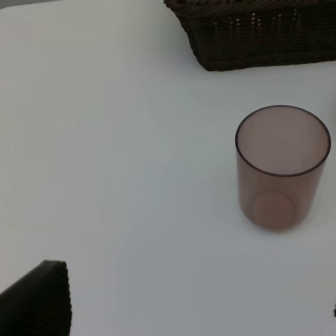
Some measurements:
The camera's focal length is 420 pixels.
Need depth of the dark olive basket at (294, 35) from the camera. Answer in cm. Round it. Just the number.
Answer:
45
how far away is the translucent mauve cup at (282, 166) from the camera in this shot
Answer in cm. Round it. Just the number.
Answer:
37
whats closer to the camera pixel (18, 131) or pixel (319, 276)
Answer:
pixel (319, 276)
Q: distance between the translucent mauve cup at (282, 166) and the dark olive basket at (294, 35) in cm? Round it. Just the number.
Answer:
17
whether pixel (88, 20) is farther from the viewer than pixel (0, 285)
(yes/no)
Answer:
Yes.
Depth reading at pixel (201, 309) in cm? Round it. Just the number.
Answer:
35
